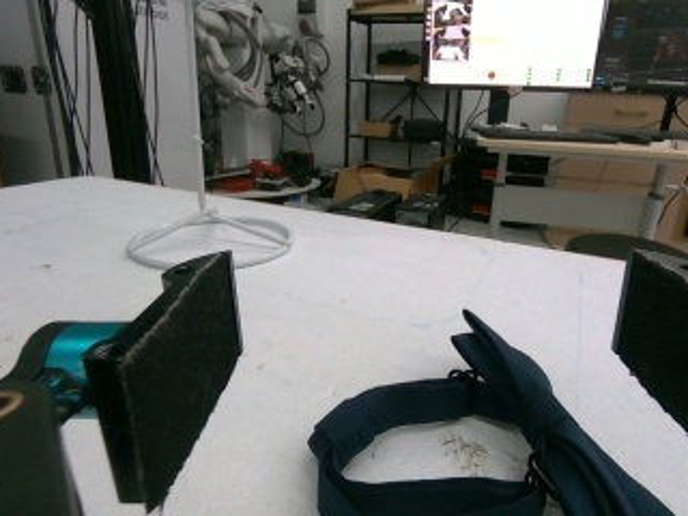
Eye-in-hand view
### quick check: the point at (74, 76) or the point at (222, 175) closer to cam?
the point at (74, 76)

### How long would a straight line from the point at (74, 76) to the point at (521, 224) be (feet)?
8.2 feet

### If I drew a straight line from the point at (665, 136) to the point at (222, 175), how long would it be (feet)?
8.0 feet

